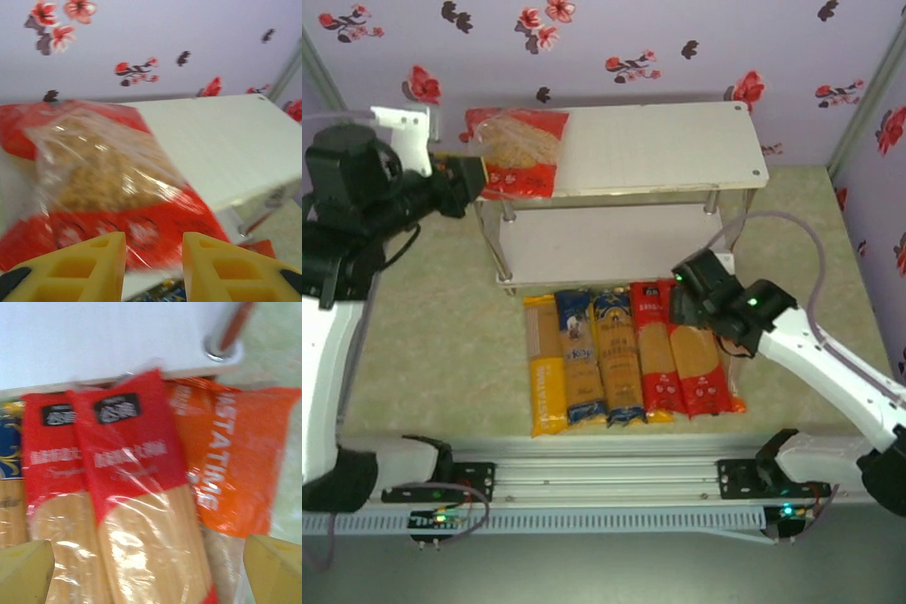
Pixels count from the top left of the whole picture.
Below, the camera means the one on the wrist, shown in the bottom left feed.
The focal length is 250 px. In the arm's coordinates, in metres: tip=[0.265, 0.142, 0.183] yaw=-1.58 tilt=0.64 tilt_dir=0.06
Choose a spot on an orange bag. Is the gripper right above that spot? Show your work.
Orange bag: pixel (243, 454)
Spot straight below the gripper: (155, 524)
Gap right in the image ≈ 0.078 m
Gap up in the image ≈ 0.058 m
Image right, in the arm's axes = (cos(yaw), sin(yaw)) = (cos(-1.58), sin(-1.58)) = (-0.009, -1.000)
Image up, in the arm's axes = (-sin(yaw), cos(yaw)) = (1.000, -0.009)
Move = gap right * image right + gap up * image up = 0.078 * (-0.009, -1.000) + 0.058 * (1.000, -0.009) = (0.057, -0.079) m
New position = tip + move = (0.265, 0.142) + (0.057, -0.079) = (0.322, 0.063) m
Distance to move = sqrt(0.057^2 + (-0.079)^2) = 0.097 m
Lined up (within 0.02 m)? 0.097 >= 0.02, so no
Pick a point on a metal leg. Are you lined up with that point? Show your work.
Metal leg: pixel (233, 328)
Spot straight below the gripper: (155, 524)
Gap right in the image ≈ 0.067 m
Gap up in the image ≈ 0.150 m
Image right, in the arm's axes = (cos(yaw), sin(yaw)) = (cos(-1.58), sin(-1.58)) = (-0.009, -1.000)
Image up, in the arm's axes = (-sin(yaw), cos(yaw)) = (1.000, -0.009)
Move = gap right * image right + gap up * image up = 0.067 * (-0.009, -1.000) + 0.150 * (1.000, -0.009) = (0.149, -0.068) m
New position = tip + move = (0.265, 0.142) + (0.149, -0.068) = (0.414, 0.074) m
Distance to move = sqrt(0.149^2 + (-0.068)^2) = 0.164 m
Lined up (within 0.02 m)? 0.164 >= 0.02, so no
